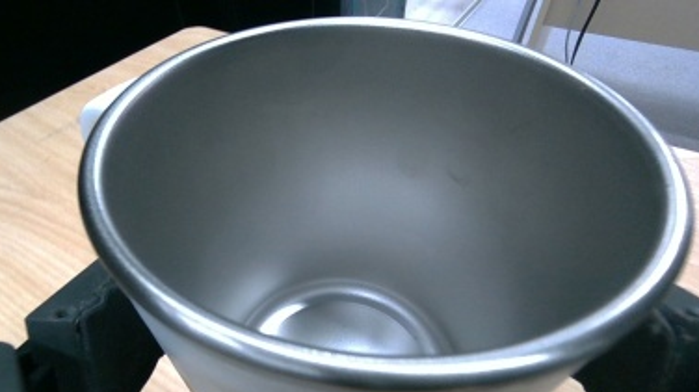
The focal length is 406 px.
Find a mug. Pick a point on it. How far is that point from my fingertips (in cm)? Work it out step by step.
Where the fingertips would meet: at (349, 246), depth ≈ 11.2 cm
Mug: at (371, 186), depth ≈ 11.4 cm
Forward = object depth − fingertip depth = 11.4 − 11.2 = 0.2 cm
Right of the fingertips ≈ 0.6 cm
Down from the fingertips ≈ -1.7 cm
Total distance = √(forward² + right² + down²) = √(0.2² + 0.6² + (-1.7)²) = 1.8 cm
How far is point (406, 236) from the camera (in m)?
0.118
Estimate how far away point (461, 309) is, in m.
0.109
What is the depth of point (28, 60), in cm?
93.1
